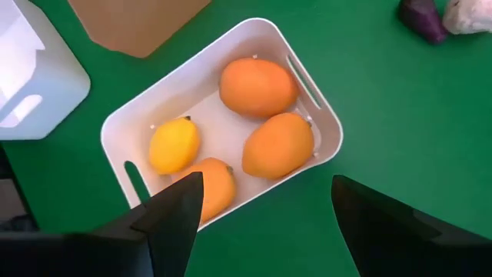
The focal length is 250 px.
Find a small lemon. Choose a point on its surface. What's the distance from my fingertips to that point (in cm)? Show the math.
Where the fingertips would meet: pixel (271, 182), depth ≈ 10.9 cm
Small lemon: pixel (173, 145), depth ≈ 25.9 cm
Ahead = object depth - fingertip depth = 25.9 - 10.9 = 15.0 cm
Right of the fingertips ≈ -8.7 cm
Down from the fingertips ≈ -1.3 cm
Total distance = √(ahead² + right² + down²) = √(15.0² + (-8.7)² + (-1.3)²) = 17.4 cm
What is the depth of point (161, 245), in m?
0.064
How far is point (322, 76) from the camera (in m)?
0.276
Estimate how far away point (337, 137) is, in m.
0.194
